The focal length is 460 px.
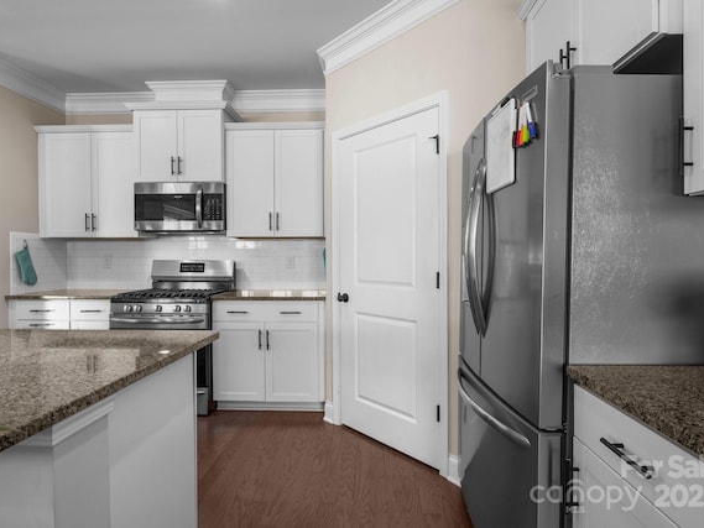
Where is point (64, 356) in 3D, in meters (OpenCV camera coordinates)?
(-0.80, 0.26, 1.29)

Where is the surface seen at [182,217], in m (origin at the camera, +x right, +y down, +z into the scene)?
(-1.40, -0.39, 3.81)

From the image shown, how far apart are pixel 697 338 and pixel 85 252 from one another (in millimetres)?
4594

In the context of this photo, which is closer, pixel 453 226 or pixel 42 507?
pixel 42 507

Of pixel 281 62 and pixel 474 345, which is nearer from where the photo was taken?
pixel 474 345

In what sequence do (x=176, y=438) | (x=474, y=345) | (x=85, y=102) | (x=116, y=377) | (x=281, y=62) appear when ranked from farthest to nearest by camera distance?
(x=85, y=102) > (x=281, y=62) > (x=474, y=345) > (x=176, y=438) > (x=116, y=377)

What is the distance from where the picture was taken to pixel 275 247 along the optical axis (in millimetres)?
4161

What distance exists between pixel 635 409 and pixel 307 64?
338cm

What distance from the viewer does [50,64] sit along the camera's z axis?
11.9 ft

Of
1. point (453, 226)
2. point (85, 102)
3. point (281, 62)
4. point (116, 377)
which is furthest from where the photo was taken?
point (85, 102)

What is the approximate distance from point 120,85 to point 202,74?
0.86 metres

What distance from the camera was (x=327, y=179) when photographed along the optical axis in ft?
11.1

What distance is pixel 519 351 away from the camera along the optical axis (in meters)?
1.43

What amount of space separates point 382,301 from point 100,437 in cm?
199

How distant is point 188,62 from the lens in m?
3.56

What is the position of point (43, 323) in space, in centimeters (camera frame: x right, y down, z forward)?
(-246, 47, 368)

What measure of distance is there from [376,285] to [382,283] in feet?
0.20

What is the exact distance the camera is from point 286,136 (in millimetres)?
3847

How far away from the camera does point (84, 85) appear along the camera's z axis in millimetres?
4062

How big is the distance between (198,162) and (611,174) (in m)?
3.28

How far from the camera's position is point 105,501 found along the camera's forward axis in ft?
3.64

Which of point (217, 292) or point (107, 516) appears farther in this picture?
point (217, 292)

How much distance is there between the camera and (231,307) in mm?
3560
